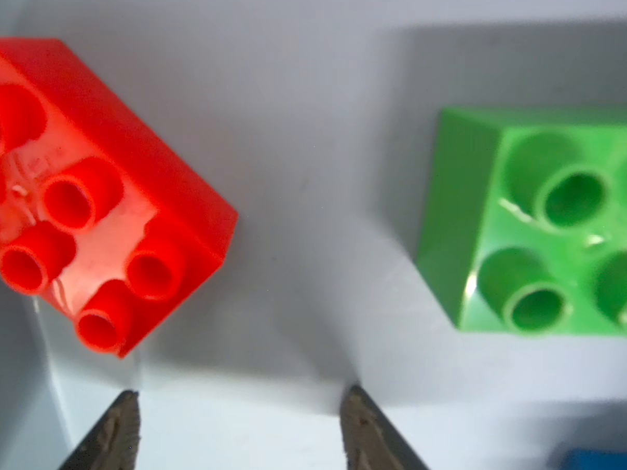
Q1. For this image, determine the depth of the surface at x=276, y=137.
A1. ~0.068m

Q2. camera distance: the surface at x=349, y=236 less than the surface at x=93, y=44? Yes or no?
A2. No

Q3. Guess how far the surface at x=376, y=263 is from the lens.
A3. ~0.083m

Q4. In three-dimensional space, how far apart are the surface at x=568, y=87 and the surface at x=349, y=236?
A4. ~0.045m

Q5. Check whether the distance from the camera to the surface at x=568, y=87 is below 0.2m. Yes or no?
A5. Yes

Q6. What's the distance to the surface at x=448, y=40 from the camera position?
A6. ~0.064m

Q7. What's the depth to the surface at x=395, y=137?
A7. ~0.071m

